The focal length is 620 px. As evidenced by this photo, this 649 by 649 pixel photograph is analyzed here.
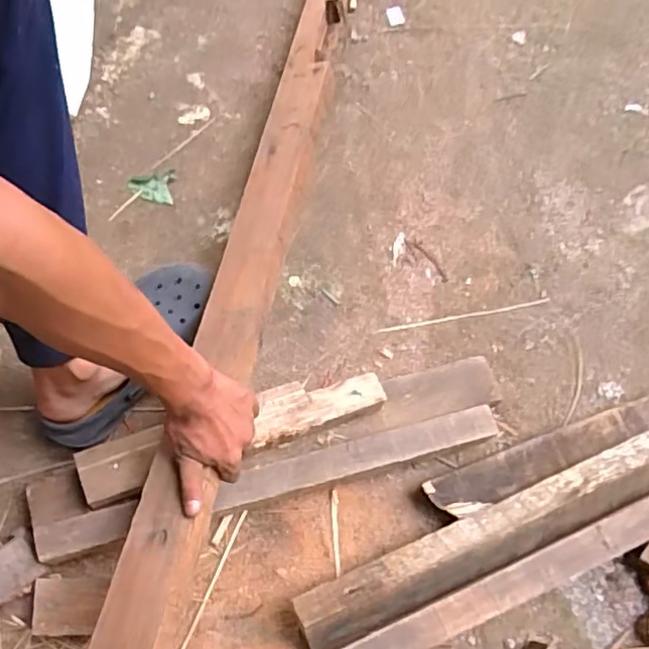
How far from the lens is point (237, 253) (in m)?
0.735

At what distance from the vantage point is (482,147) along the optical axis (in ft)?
3.208

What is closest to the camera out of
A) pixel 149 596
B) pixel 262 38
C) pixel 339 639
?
pixel 149 596

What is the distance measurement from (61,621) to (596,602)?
634 mm

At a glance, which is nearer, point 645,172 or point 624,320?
point 624,320

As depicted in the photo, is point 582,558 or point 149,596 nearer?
point 149,596

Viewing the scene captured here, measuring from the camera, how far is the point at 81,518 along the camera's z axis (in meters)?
0.617

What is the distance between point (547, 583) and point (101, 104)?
83.2 cm

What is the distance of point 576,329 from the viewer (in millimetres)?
880

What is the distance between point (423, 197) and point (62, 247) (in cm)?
64.6

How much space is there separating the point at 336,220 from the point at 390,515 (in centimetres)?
40.1

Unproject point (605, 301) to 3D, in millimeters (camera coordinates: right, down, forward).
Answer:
(349, -19, 899)

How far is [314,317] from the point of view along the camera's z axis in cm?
82.4

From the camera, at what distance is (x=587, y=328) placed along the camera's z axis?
0.882 m

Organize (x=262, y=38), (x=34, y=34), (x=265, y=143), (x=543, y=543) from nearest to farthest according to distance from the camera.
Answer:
1. (x=34, y=34)
2. (x=543, y=543)
3. (x=265, y=143)
4. (x=262, y=38)

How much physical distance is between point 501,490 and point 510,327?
0.724 feet

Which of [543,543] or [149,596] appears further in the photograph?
[543,543]

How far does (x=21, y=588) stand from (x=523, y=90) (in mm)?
959

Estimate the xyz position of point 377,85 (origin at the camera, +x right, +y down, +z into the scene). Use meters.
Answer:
(0.064, -0.343, 1.006)

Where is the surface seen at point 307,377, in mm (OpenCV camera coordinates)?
(-26, 71, 793)

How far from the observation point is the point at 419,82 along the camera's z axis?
1.015 m

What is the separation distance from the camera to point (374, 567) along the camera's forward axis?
2.185ft

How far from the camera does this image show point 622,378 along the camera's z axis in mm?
866
